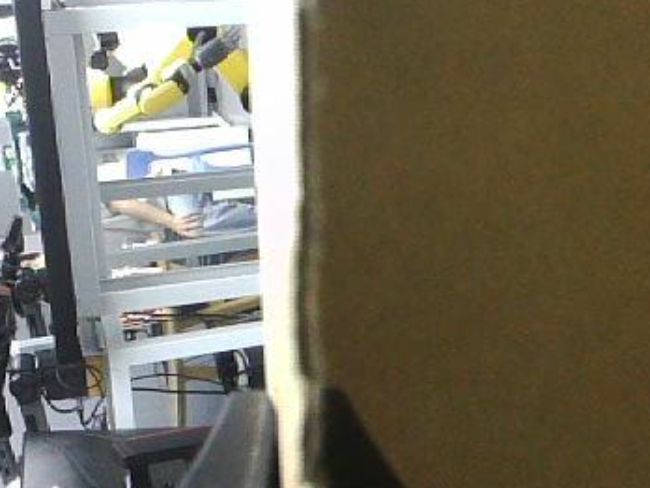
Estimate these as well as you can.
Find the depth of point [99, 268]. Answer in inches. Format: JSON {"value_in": 72.5}
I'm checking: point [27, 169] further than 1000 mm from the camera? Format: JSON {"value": true}
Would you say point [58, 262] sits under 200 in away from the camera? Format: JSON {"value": true}
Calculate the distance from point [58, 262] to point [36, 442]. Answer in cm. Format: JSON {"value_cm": 34.0}
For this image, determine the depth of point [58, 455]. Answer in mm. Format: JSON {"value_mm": 1690}
